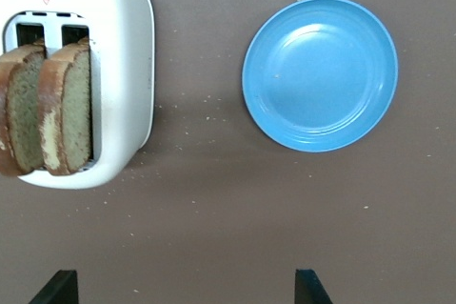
The blue plate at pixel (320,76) lies ahead of the gripper tips, along the gripper axis, by 337 mm.
Relative to the jaws, the side-to-side position of the slice at pixel (9,80) is 144 mm to the left.
The blue plate is positioned to the gripper's right.
The estimated depth of the slice at pixel (9,80) from the camera is 280 mm.
In the wrist camera image, the vertical offset of the blue plate from the gripper's pointing line is 114 mm up.
